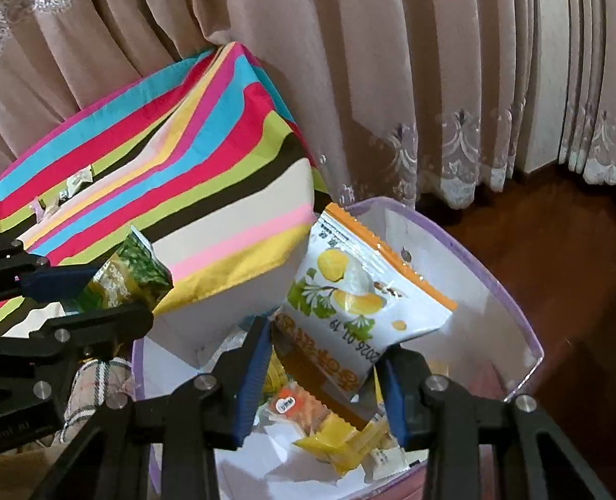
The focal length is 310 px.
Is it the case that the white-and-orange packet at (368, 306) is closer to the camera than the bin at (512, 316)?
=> Yep
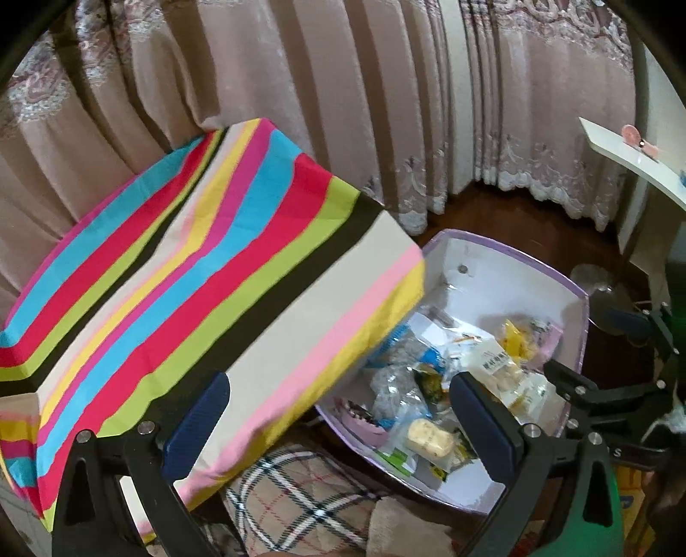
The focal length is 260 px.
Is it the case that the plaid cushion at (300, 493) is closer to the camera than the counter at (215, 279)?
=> Yep
